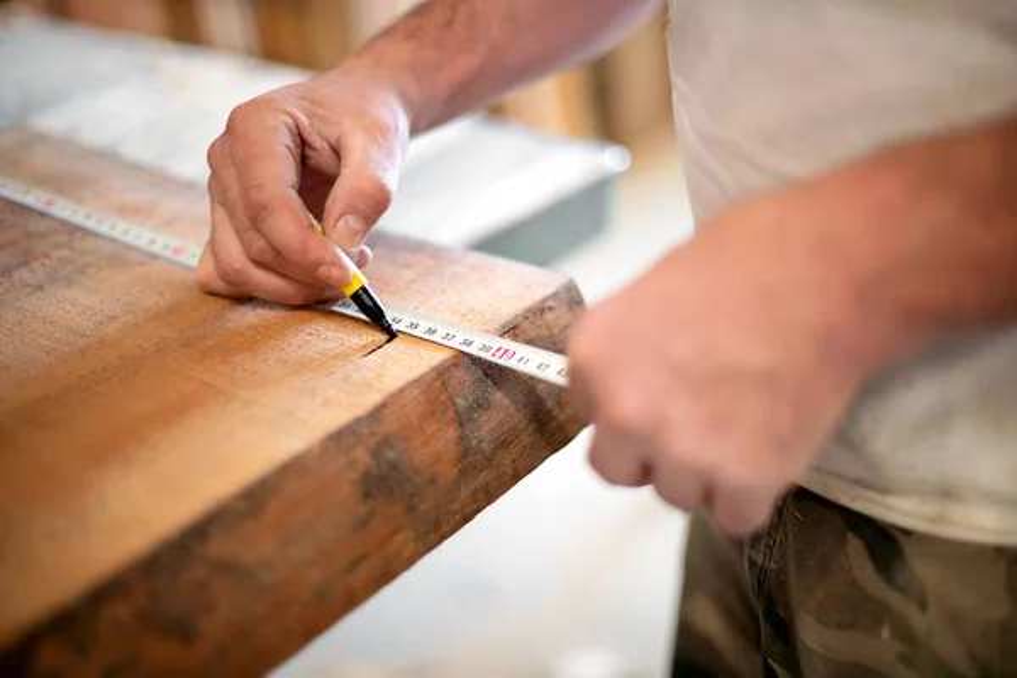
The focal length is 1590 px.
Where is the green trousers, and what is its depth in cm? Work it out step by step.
Pixel: (843, 599)
Endpoints: (683, 592), (1016, 605)
Size in pixels = √((1016 - 683)² + (605 - 592)²) = 333 px
Actual size ≈ 17.0 cm
Depth = focal length · actual size / size in pixels = 1590 · 17.0 / 333 = 81.2 cm
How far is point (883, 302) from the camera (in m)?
0.664
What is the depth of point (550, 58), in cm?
96.4
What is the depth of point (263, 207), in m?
0.864
